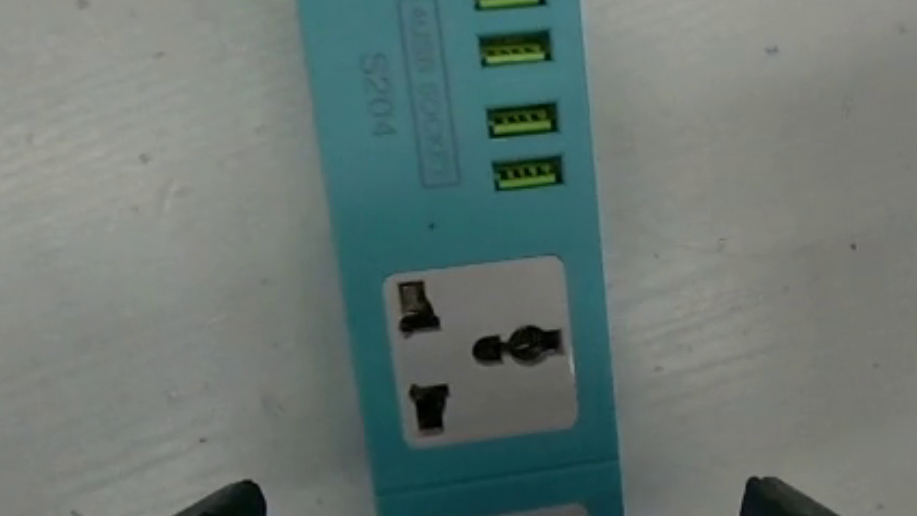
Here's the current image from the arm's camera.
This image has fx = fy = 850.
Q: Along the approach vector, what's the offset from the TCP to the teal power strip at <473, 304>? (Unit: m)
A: 0.030 m
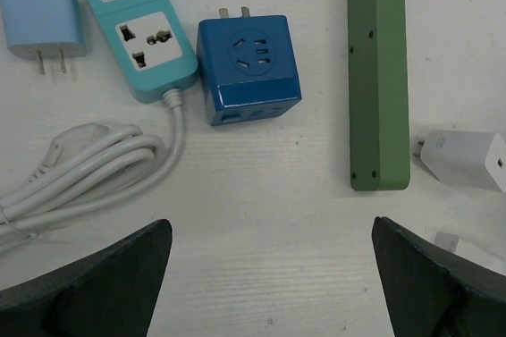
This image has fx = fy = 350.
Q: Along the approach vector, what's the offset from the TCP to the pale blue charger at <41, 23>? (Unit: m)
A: 0.133 m
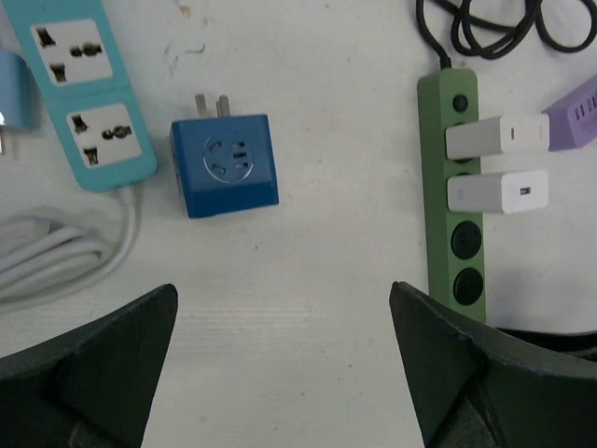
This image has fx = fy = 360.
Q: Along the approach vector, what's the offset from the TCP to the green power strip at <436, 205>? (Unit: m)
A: 0.159 m
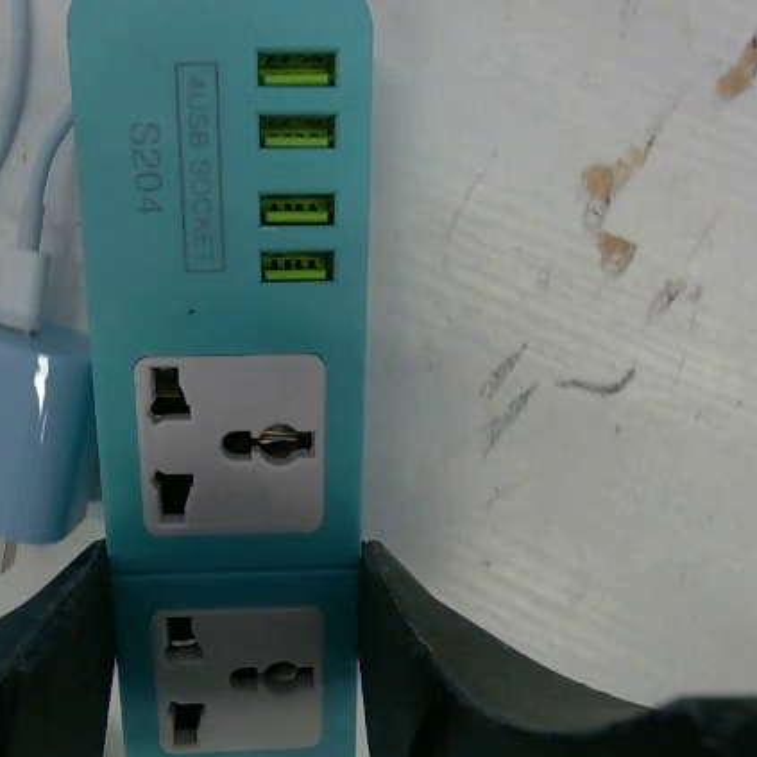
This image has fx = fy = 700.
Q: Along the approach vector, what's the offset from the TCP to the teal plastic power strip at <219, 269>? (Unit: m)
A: 0.015 m
